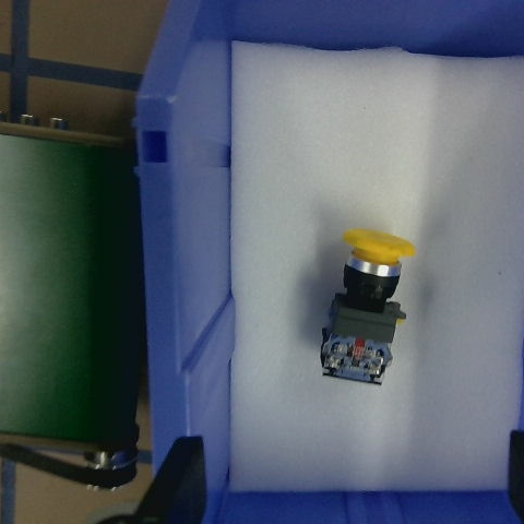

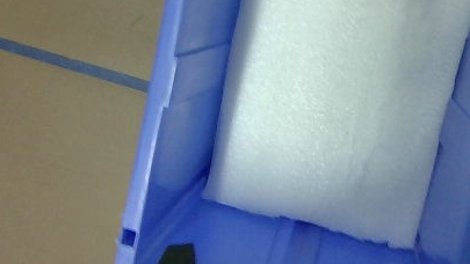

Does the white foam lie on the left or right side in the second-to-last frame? right
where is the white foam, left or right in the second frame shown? right
